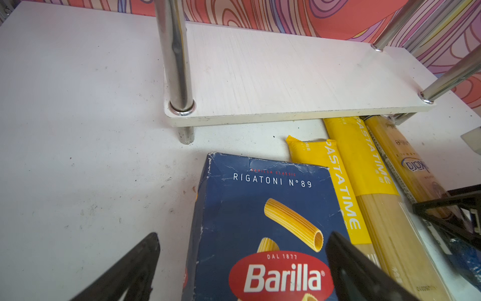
- Along the approach direction, how far is the rigatoni box located at (260, 203) past the fingertips?
- Approximately 2.4 in.
- Which way should the end effector shift to line up with the rigatoni box located at (260, 203), left or right?
- That's right.
